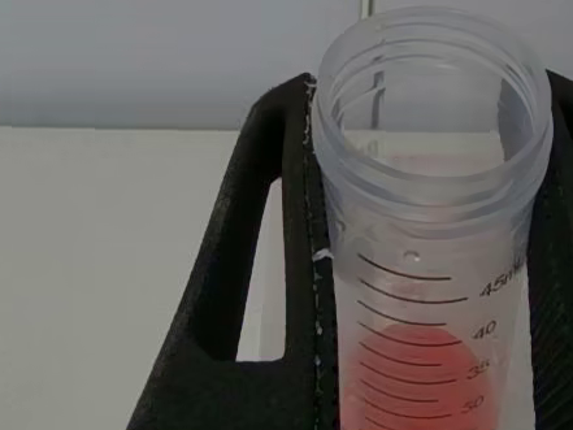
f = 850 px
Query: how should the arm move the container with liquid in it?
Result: keep it upright, move slowly
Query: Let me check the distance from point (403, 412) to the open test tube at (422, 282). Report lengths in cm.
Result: Close to 3.2 cm.
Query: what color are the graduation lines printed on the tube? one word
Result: Black
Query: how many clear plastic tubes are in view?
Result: just one
